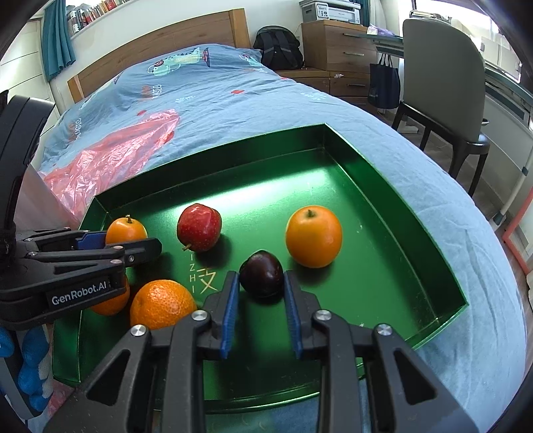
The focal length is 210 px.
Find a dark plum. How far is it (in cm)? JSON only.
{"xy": [262, 278], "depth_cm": 11.2}
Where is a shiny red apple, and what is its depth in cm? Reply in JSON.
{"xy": [199, 227], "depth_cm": 13.7}
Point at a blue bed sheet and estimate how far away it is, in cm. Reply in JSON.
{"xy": [233, 100], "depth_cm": 43.2}
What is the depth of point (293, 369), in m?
0.094
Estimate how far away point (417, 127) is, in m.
1.245
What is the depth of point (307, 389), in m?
0.081
